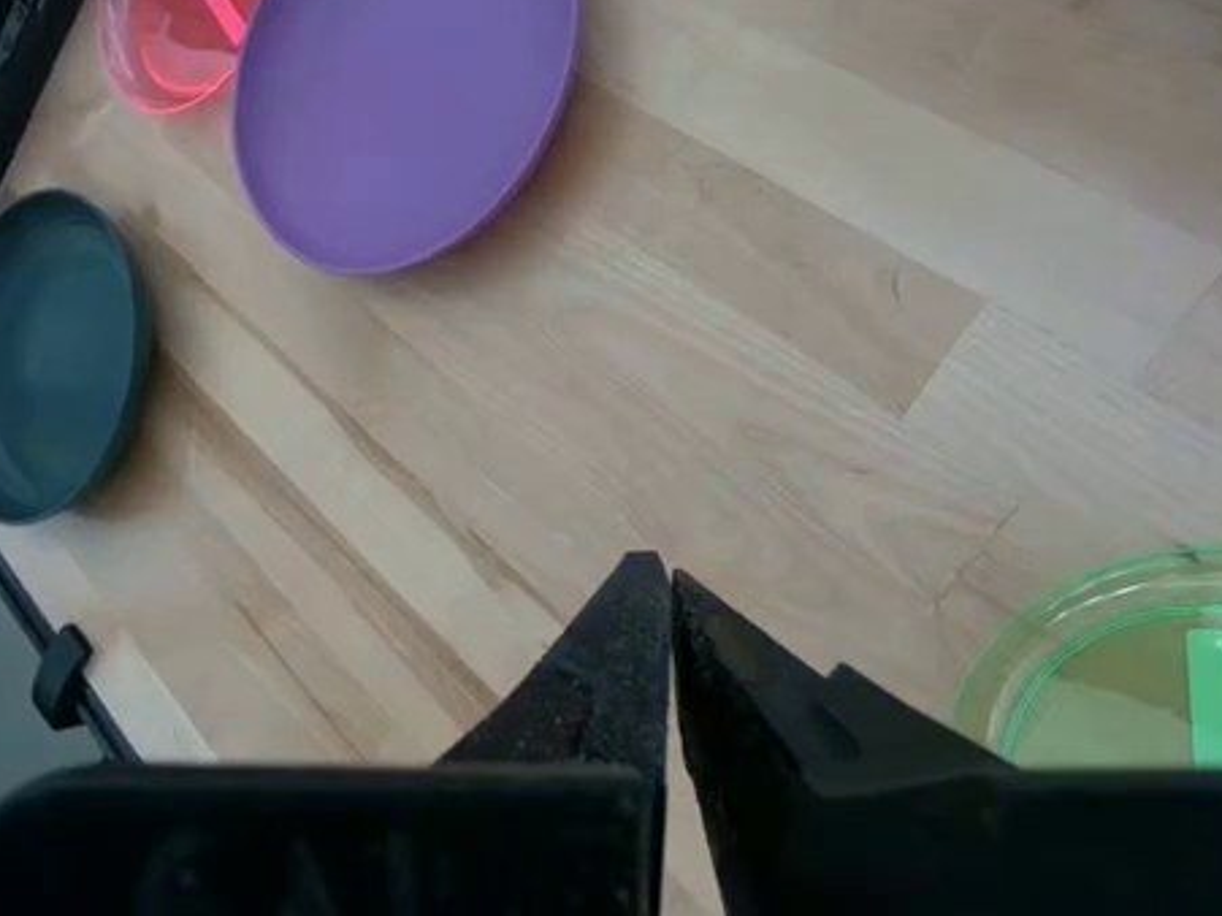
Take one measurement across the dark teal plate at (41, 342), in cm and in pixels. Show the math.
Actual size: about 19.2 cm
Edge pixels: (9, 522), (75, 195)
Apparent size = sqrt((75 - 9)^2 + (522 - 195)^2) = 334 px
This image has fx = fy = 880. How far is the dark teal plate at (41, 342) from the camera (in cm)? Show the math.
Depth = focal length * actual size / apparent size = 880 * 19.2 / 334 = 50.6 cm
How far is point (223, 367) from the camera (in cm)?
46.3
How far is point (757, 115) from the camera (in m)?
0.336
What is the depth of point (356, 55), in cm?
42.2
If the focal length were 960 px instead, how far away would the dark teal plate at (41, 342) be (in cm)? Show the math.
Depth = focal length * actual size / apparent size = 960 * 19.2 / 334 = 55.2 cm
